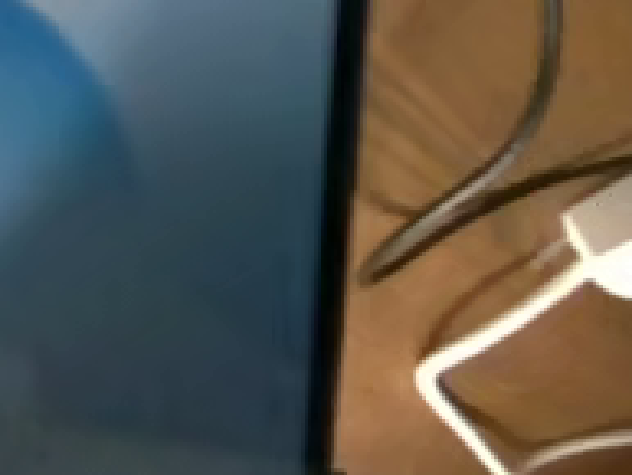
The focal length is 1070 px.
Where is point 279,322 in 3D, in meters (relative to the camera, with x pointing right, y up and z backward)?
(-0.003, -0.007, -0.090)

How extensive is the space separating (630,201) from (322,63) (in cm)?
37.3

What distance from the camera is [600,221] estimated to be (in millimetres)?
440

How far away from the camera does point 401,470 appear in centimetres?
65.3

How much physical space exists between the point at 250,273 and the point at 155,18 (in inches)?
0.88

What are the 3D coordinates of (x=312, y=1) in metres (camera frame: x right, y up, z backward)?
(0.000, 0.017, -0.080)

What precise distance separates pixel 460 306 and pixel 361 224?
102 millimetres

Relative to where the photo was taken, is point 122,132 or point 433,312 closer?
point 122,132

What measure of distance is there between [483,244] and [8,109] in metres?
0.38

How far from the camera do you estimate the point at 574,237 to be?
456mm

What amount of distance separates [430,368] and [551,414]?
145 mm

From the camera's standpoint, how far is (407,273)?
0.45 metres

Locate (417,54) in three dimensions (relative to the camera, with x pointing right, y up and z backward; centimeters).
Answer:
(2.9, 5.5, -33.2)

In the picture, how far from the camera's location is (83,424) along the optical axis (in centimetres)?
9.1

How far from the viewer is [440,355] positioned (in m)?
0.52

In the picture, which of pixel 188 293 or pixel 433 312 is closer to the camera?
pixel 188 293

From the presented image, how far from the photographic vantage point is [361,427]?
580 mm

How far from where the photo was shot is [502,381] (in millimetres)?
583

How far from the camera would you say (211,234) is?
0.281ft

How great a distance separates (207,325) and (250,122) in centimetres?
1.8
